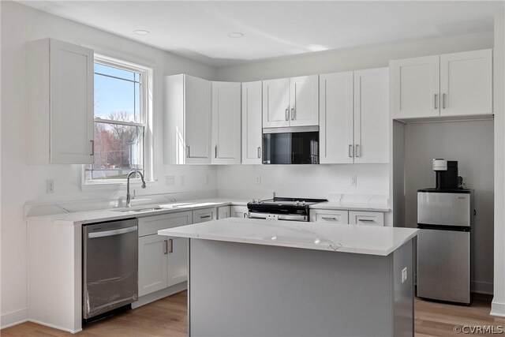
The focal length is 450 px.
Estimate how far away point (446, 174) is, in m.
4.402
